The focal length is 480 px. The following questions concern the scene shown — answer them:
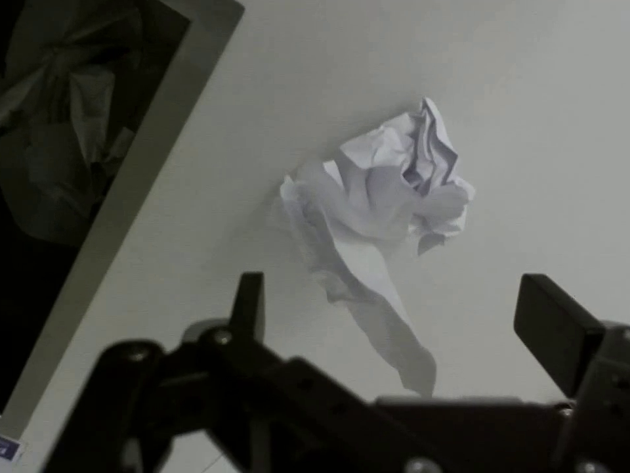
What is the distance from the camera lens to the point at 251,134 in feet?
0.742

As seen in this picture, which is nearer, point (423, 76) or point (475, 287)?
point (423, 76)

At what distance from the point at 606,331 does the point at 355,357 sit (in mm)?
181

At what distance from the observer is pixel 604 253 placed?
252mm

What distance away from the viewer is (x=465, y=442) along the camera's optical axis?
8.6 centimetres

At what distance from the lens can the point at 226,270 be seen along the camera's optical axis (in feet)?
0.866

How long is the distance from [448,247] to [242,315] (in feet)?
0.510

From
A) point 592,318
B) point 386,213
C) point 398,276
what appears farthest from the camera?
point 398,276

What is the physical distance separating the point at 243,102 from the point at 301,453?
171mm

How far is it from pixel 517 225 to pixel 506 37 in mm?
91

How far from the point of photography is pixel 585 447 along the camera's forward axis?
0.245 feet

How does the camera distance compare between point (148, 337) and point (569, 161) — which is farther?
point (148, 337)

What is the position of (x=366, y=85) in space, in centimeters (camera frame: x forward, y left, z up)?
(21.4, -2.3, 6.7)

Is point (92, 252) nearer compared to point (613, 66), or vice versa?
point (613, 66)

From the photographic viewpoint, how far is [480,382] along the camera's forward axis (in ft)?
0.977

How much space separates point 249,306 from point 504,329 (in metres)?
0.196

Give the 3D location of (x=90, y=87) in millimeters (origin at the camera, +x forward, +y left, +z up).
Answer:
(225, 106, 71)

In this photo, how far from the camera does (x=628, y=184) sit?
23.3 centimetres

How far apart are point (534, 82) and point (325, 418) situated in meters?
0.187

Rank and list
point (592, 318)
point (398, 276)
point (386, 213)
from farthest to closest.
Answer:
point (398, 276) → point (386, 213) → point (592, 318)

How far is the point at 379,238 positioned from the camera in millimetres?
197

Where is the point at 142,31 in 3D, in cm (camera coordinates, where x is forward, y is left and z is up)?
(20.8, 7.5, 9.0)

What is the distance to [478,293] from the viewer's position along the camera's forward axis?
267mm
